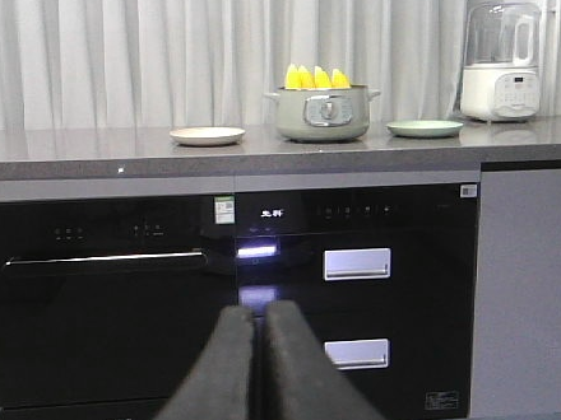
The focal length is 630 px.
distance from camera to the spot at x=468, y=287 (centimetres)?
About 158.3 cm.
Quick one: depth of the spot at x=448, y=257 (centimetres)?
About 155.6 cm.
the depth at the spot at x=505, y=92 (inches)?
About 74.6 in.
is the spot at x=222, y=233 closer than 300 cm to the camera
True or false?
True.
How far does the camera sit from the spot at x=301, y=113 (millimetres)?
About 1537 mm.
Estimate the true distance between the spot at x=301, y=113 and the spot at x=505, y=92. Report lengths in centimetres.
About 71.4 cm.
